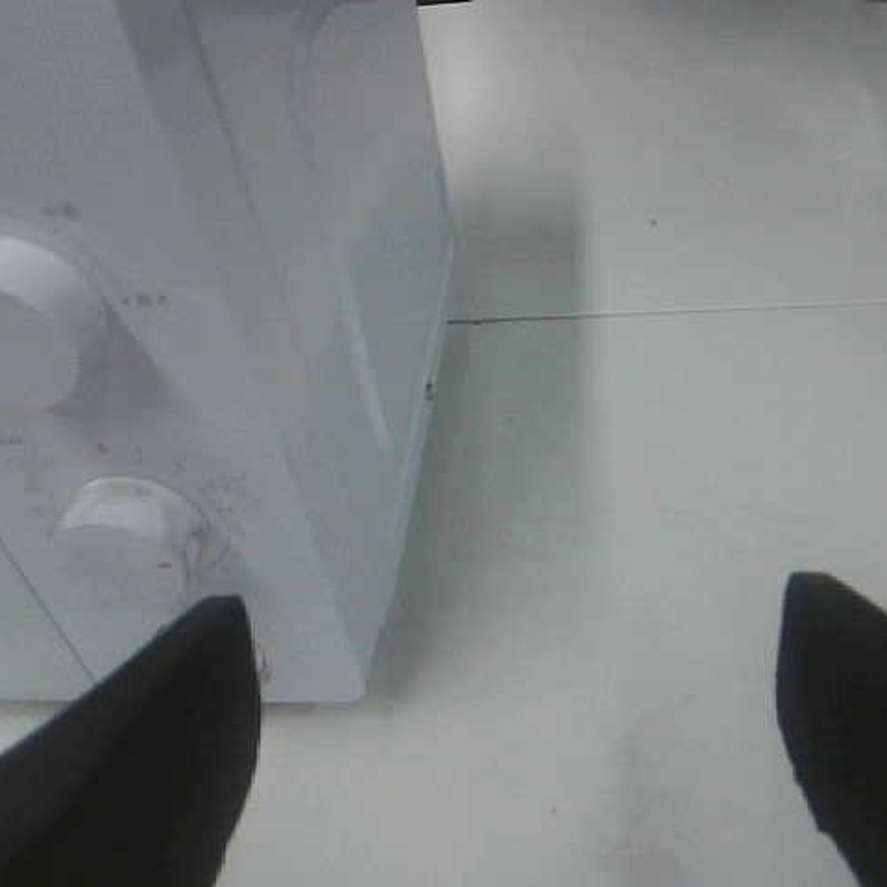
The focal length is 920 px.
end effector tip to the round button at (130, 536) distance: 14.9cm.
